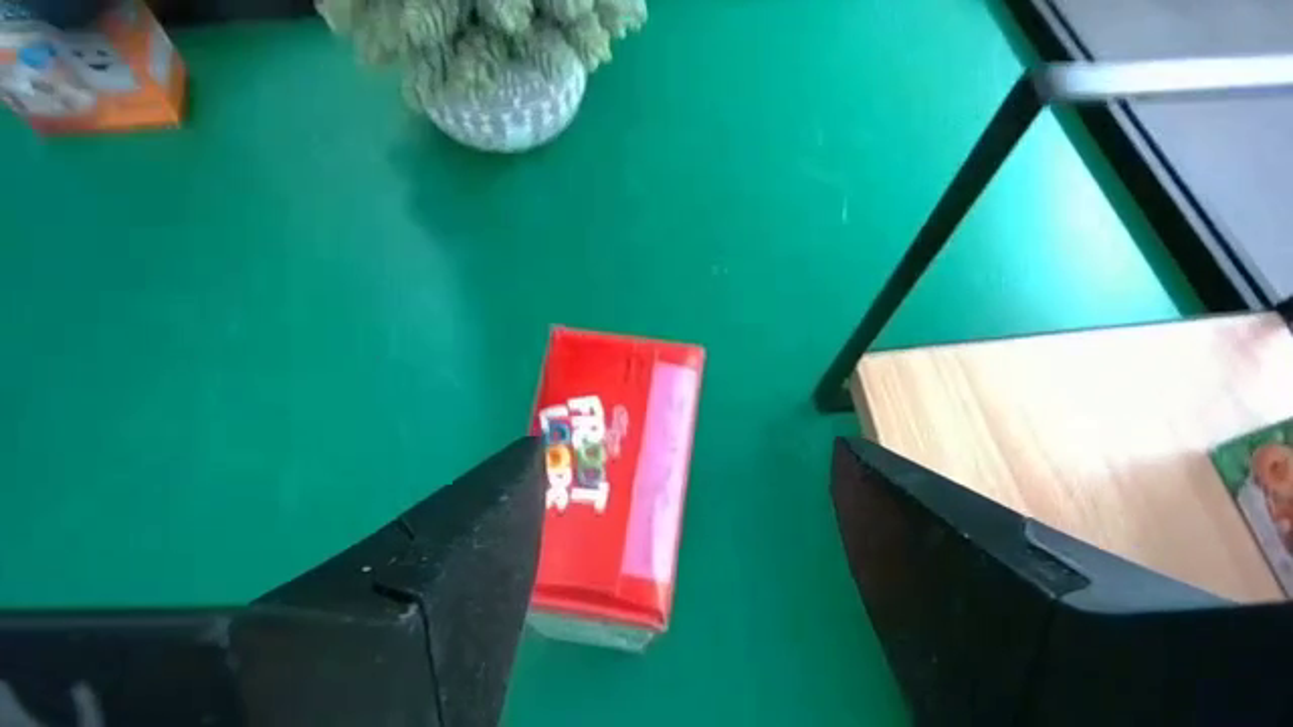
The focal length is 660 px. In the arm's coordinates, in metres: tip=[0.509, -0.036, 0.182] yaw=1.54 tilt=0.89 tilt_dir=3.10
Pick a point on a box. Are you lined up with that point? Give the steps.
Box: pixel (590, 558)
Where the gripper would land if lowered straight down: (662, 633)
Gap right in the image ~ -0.021 m
Gap up in the image ~ -0.005 m (measured parallel to the ground, though from here the point appears above the landing spot)
Image right, in the arm's axes = (cos(yaw), sin(yaw)) = (cos(1.54), sin(1.54)) = (0.031, 1.000)
Image up, in the arm's axes = (-sin(yaw), cos(yaw)) = (-1.000, 0.031)
Move = gap right * image right + gap up * image up = -0.021 * (0.031, 1.000) + (-0.005) * (-1.000, 0.031) = (0.004, -0.021) m
New position = tip + move = (0.509, -0.036) + (0.004, -0.021) = (0.513, -0.057) m
Length of the move = sqrt(0.004**2 + (-0.021)**2) = 0.021 m
Lined up (within 0.02 m)? 0.021 >= 0.02, so no
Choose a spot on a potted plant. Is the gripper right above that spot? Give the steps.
Potted plant: pixel (495, 59)
Where the gripper would land if lowered straight down: (662, 633)
Gap right in the image ~ -0.074 m
Gap up in the image ~ 0.212 m
Image right, in the arm's axes = (cos(yaw), sin(yaw)) = (cos(1.54), sin(1.54)) = (0.031, 1.000)
Image up, in the arm's axes = (-sin(yaw), cos(yaw)) = (-1.000, 0.031)
Move = gap right * image right + gap up * image up = -0.074 * (0.031, 1.000) + 0.212 * (-1.000, 0.031) = (-0.214, -0.067) m
New position = tip + move = (0.509, -0.036) + (-0.214, -0.067) = (0.295, -0.103) m
Length of the move = sqrt((-0.214)**2 + (-0.067)**2) = 0.224 m
Lined up (within 0.02 m)? 0.224 >= 0.02, so no
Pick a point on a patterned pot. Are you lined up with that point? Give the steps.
Patterned pot: pixel (510, 120)
Where the gripper would land if lowered straight down: (662, 633)
Gap right in the image ~ -0.076 m
Gap up in the image ~ 0.227 m
Image right, in the arm's axes = (cos(yaw), sin(yaw)) = (cos(1.54), sin(1.54)) = (0.031, 1.000)
Image up, in the arm's axes = (-sin(yaw), cos(yaw)) = (-1.000, 0.031)
Move = gap right * image right + gap up * image up = -0.076 * (0.031, 1.000) + 0.227 * (-1.000, 0.031) = (-0.229, -0.069) m
New position = tip + move = (0.509, -0.036) + (-0.229, -0.069) = (0.280, -0.105) m
Length of the move = sqrt((-0.229)**2 + (-0.069)**2) = 0.239 m
Lined up (within 0.02 m)? 0.239 >= 0.02, so no
